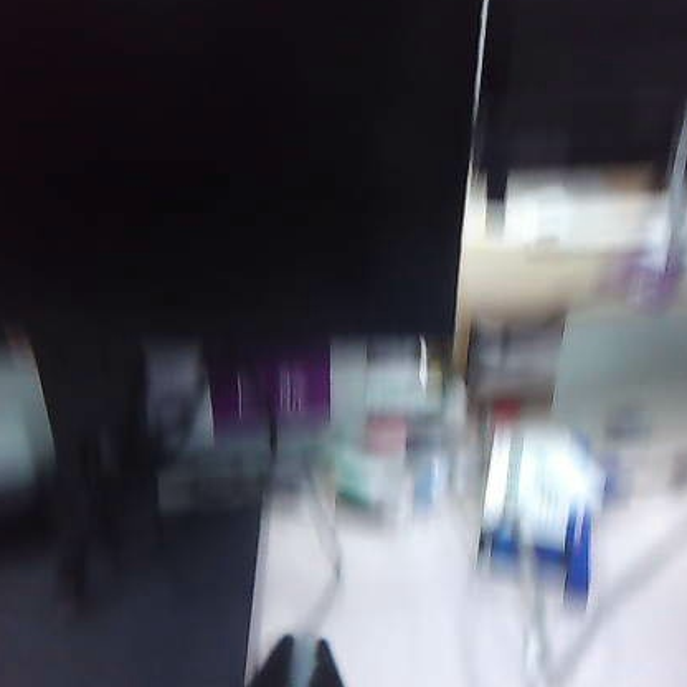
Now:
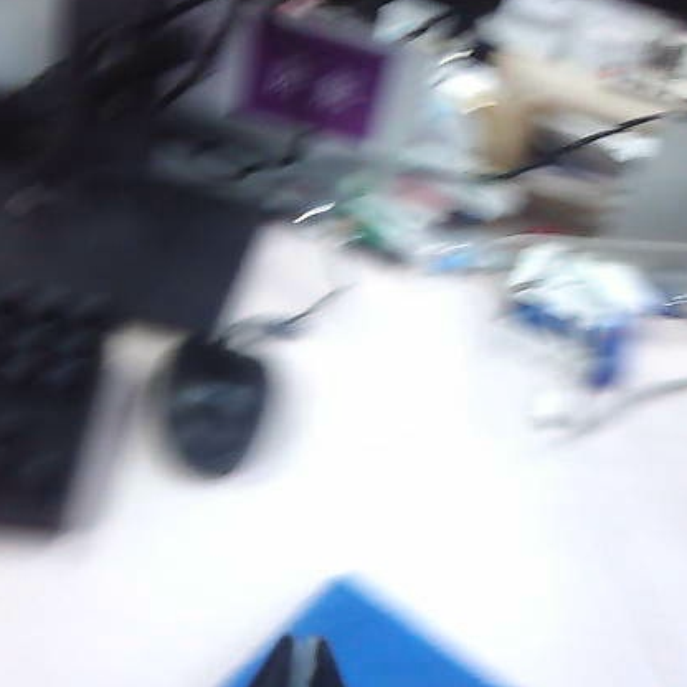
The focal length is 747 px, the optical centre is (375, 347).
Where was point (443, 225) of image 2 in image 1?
[412, 445]
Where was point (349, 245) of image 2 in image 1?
[339, 505]
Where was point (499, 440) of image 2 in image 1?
out of view
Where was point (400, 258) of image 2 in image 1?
[383, 509]
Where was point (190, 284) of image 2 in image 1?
[210, 633]
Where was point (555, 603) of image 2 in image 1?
out of view
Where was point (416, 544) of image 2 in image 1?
out of view
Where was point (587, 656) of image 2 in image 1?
out of view
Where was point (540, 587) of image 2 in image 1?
out of view
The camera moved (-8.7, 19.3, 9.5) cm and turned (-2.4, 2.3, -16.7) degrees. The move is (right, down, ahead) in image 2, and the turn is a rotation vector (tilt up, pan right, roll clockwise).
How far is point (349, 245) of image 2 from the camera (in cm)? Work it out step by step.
Same point in image 1: (339, 505)
Lens distortion: small
Corrected for the turn = (339, 505) rotated by (2.4, -2.3, 16.7) degrees = (270, 452)
Shift in y = 452 - 245 = 207 px
Pixels from centre = 452 - 347 = 105 px
Depth = (focal length × move down - pixels from centre × move ahead) / shift = (747 × 19.3 - 105 × 9.5) / 207 = (14417.1 - 997.5) / 207 = 13419.6 / 207 = 64.8 cm
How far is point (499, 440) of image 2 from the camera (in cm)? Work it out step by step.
Same point in image 1: out of view, so can't triangulate
Depth ≈ 47.0 cm
